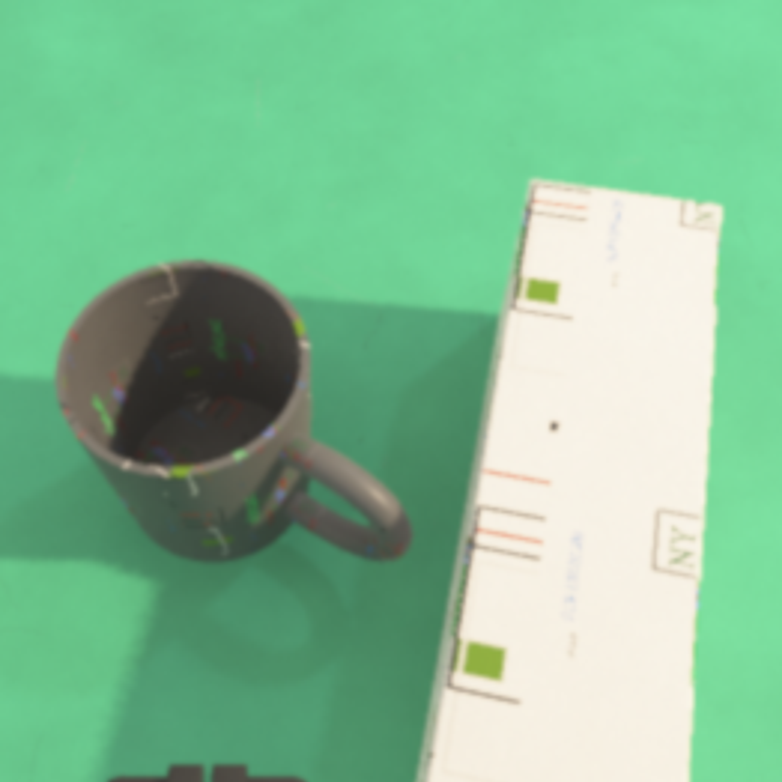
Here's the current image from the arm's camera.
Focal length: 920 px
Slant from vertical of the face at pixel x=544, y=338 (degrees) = 90°
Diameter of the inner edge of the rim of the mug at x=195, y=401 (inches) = 2.6 inches
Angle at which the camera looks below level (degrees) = 58°
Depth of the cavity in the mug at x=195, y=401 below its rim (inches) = 2.7 inches
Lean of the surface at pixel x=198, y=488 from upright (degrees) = 1°
